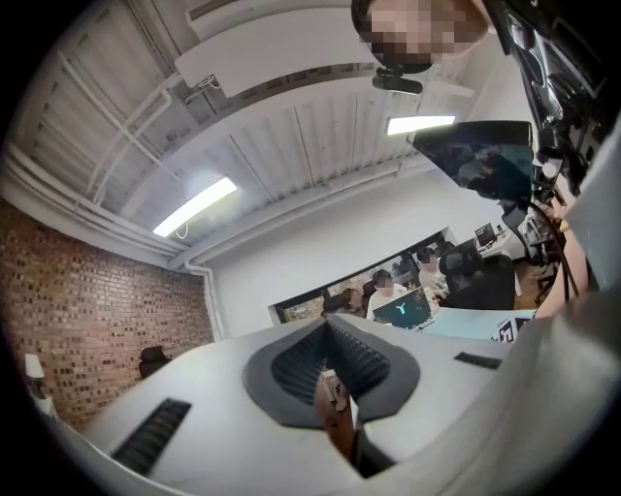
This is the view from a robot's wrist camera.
Q: Is the spot at pixel (341, 201) more remote from the camera than the spot at pixel (425, 328)?
A: Yes.
Q: Under 4.5 metres from the camera, the spot at pixel (366, 256)?
A: Yes.
Q: Is the camera more than 1.5 metres away from the spot at pixel (352, 275)?
A: Yes.
Q: How far off is the spot at pixel (209, 321) from whoever took this picture (m)?
A: 2.00 metres.
Q: depth from camera for the spot at pixel (314, 233)
In m, please.
A: 2.36 metres.
Q: depth from camera for the spot at pixel (325, 303)
In m, please.
A: 1.92 metres.
Q: Please determine how far apart the spot at pixel (314, 233) and the spot at pixel (209, 321) are. In m, please.
A: 2.39 metres.
